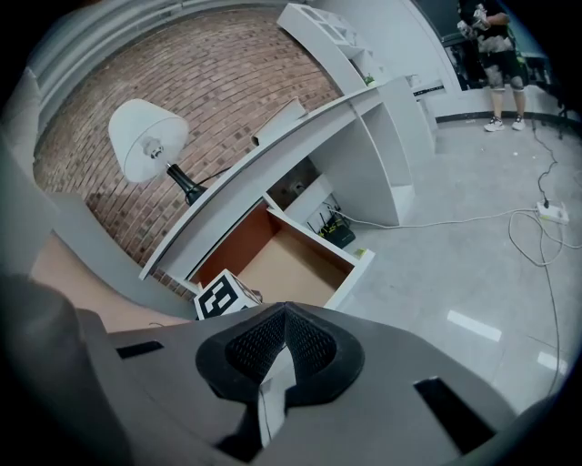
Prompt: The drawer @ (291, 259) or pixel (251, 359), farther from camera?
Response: I'd go with the drawer @ (291, 259).

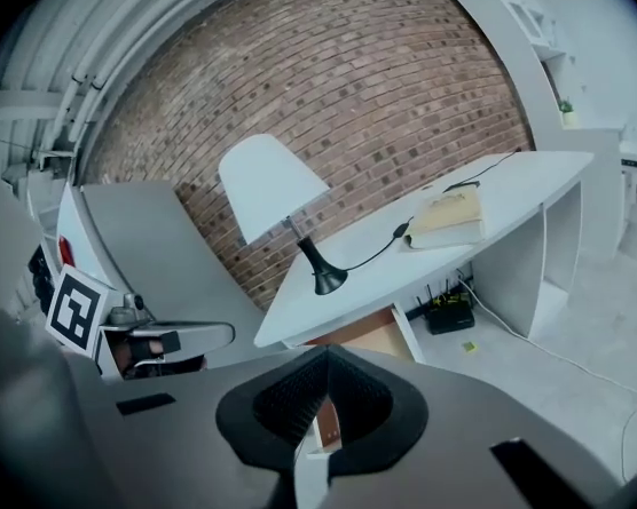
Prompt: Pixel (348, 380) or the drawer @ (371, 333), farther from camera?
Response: I'd go with the drawer @ (371, 333).

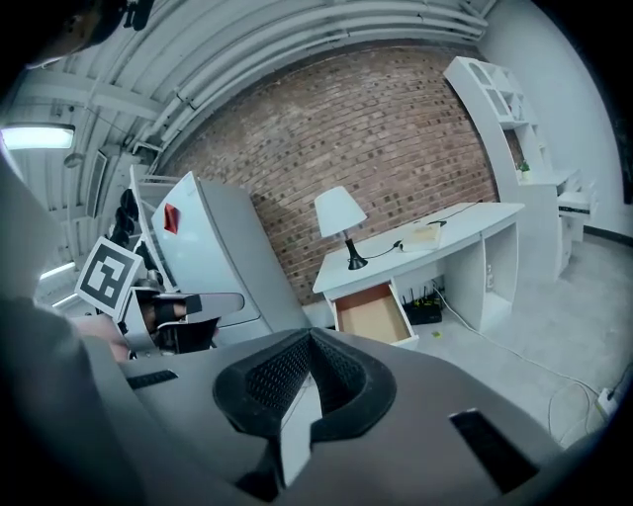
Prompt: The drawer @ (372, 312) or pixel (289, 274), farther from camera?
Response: I'd go with pixel (289, 274).

